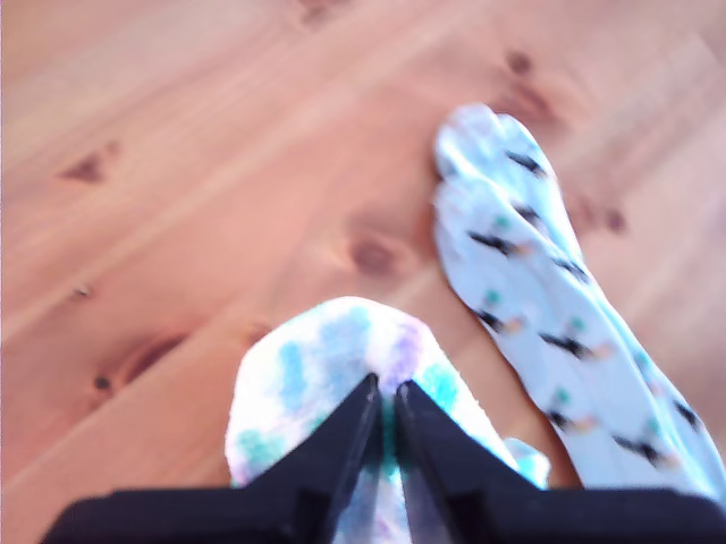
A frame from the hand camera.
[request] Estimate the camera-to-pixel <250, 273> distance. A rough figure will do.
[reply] 10 in
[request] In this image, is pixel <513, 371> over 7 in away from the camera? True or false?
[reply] True
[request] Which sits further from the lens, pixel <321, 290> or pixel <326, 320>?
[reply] Pixel <321, 290>
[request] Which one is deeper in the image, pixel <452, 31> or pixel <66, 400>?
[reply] Pixel <452, 31>
